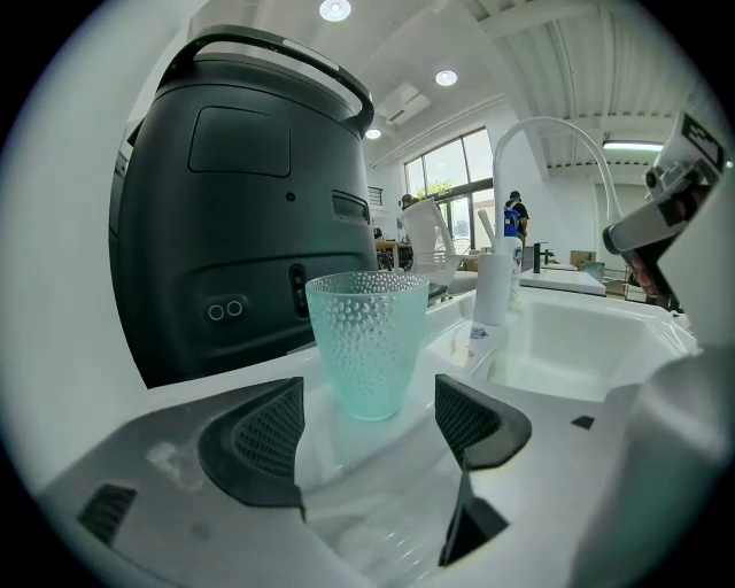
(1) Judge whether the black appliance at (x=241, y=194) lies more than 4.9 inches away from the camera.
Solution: Yes.
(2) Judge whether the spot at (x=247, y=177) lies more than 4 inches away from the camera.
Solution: Yes.
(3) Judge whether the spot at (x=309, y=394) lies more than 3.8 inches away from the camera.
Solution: Yes.
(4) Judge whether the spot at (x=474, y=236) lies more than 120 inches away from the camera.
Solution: Yes.
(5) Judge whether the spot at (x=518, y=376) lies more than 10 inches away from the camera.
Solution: No.
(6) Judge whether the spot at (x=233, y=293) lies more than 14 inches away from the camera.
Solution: No.
